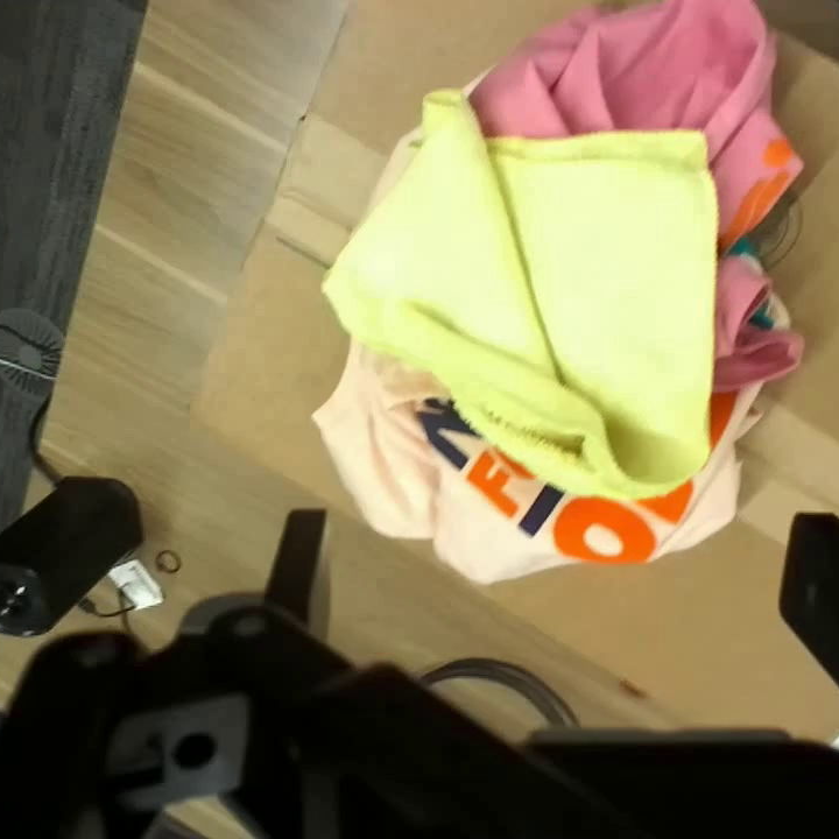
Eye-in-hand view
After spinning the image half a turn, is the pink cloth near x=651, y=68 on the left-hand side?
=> Yes.
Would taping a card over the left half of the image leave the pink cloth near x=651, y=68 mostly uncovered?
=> Yes.
